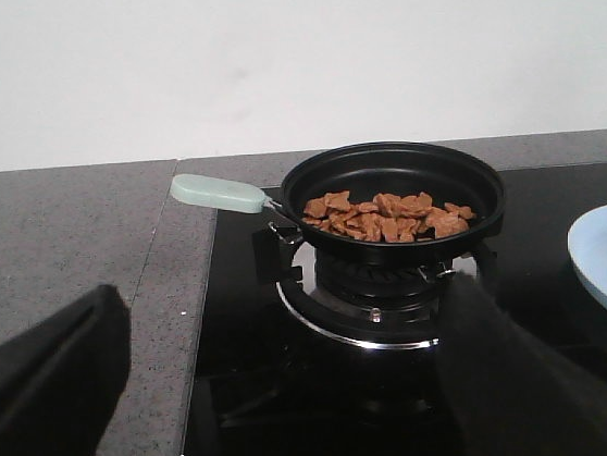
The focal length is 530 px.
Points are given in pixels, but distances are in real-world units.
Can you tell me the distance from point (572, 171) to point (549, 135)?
0.357 feet

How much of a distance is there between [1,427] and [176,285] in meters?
0.399

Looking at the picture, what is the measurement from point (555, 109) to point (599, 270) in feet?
1.064

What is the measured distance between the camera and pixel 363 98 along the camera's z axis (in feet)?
2.155

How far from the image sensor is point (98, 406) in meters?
0.095

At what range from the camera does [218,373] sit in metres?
0.368

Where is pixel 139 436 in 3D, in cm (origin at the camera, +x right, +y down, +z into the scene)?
(-10.1, 12.9, 33.6)

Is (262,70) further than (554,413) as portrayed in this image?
Yes

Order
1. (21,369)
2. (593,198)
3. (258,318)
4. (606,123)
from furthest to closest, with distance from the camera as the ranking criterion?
(606,123)
(593,198)
(258,318)
(21,369)

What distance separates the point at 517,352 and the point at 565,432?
1.5 cm

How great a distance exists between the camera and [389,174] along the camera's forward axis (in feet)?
1.540

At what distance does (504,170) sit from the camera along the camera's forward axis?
1.989 ft

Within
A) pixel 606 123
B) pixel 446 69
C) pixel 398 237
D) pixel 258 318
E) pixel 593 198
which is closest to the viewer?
pixel 398 237

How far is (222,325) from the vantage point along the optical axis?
0.409 m

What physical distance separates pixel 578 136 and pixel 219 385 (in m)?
0.558

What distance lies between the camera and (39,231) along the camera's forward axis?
1.802ft

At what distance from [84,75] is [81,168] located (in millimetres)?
119

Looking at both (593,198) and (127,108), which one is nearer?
(593,198)

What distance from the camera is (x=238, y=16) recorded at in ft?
1.948

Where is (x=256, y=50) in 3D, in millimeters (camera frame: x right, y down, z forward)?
(-55, -207, 616)

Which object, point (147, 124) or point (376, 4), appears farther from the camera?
point (147, 124)

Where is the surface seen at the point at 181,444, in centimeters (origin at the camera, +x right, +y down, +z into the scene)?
(-7.4, 13.0, 32.7)

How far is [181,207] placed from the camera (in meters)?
0.577
